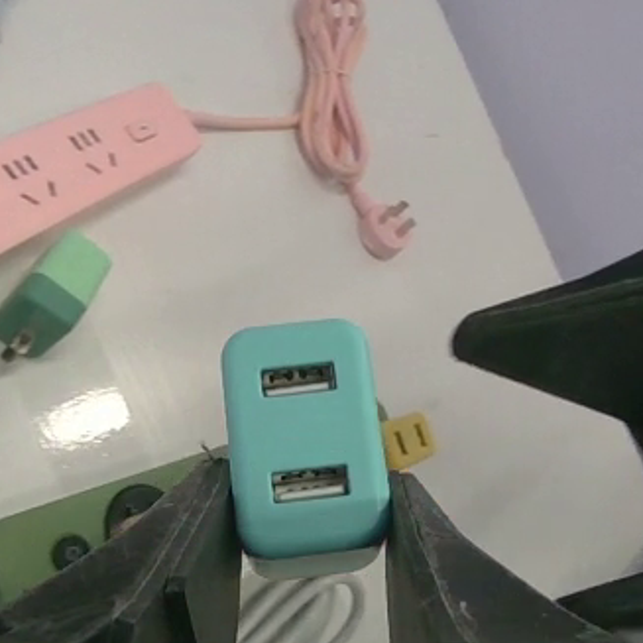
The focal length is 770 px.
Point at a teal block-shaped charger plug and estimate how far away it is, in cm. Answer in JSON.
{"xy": [48, 301], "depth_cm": 31.8}
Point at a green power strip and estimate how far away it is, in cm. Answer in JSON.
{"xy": [18, 551], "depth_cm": 29.1}
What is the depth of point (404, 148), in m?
0.628
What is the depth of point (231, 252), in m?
0.457
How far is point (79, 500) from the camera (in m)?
0.316
